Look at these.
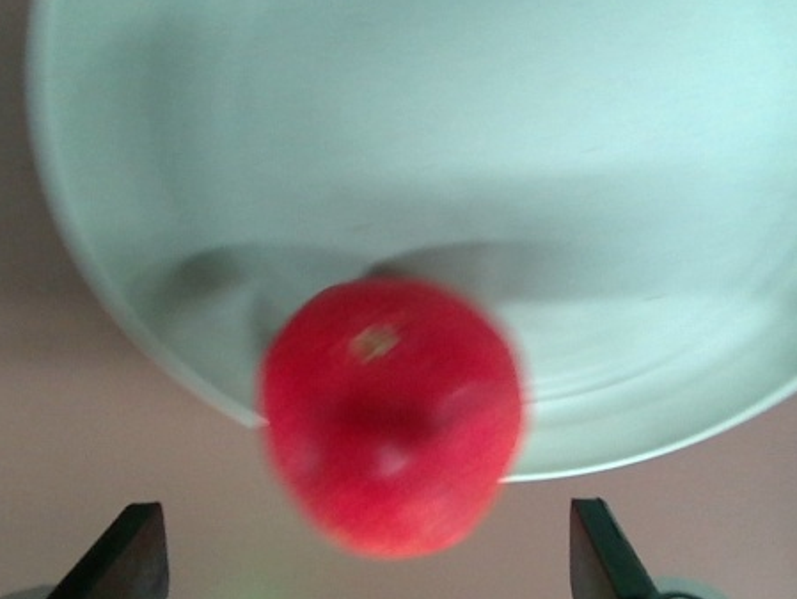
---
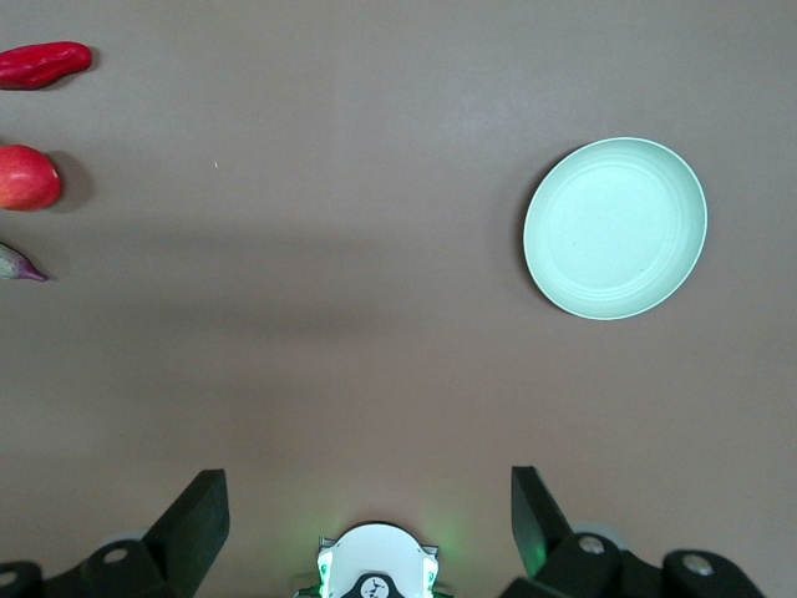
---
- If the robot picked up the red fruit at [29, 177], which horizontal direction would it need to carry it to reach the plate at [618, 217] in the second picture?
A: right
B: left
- A
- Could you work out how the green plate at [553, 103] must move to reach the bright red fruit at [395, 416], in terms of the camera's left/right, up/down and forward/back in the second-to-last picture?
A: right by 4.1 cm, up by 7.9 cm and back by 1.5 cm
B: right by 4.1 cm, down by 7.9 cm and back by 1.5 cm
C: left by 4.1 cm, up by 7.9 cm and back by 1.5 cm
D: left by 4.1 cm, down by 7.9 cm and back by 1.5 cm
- D
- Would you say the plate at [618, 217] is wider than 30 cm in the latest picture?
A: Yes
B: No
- B
